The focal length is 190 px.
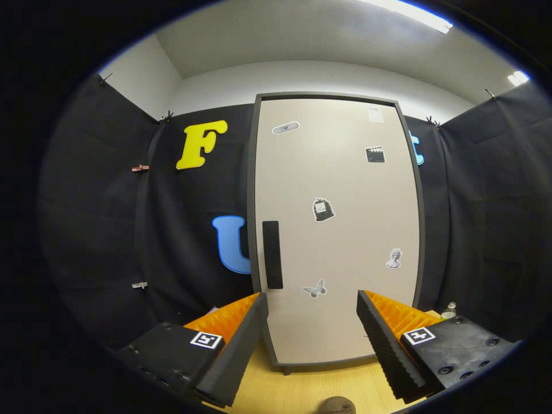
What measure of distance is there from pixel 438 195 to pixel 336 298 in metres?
1.02

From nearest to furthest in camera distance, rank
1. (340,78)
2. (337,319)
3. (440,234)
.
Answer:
(337,319) → (440,234) → (340,78)

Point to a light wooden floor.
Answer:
[307,385]

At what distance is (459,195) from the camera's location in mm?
696

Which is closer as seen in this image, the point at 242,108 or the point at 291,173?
the point at 291,173

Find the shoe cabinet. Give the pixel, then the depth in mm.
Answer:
(337, 230), 361 mm

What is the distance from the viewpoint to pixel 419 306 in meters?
0.76

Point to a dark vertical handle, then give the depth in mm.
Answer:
(272, 255), 371 mm

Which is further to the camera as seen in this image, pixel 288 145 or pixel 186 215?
pixel 186 215

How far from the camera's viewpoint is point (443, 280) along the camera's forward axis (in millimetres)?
732

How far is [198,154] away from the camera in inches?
35.00

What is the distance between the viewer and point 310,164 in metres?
0.38

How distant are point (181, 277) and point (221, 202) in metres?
0.49

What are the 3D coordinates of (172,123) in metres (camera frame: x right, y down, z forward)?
(-0.672, -0.584, 0.936)

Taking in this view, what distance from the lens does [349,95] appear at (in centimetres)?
38.1

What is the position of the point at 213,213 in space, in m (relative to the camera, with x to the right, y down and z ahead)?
(-0.299, 0.033, 0.857)

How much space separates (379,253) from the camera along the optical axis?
1.123 ft

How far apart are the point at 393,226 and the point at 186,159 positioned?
38.27 inches

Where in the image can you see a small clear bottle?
(449, 311)

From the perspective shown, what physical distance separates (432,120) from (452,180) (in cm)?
58.8

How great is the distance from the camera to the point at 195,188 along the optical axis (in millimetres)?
870
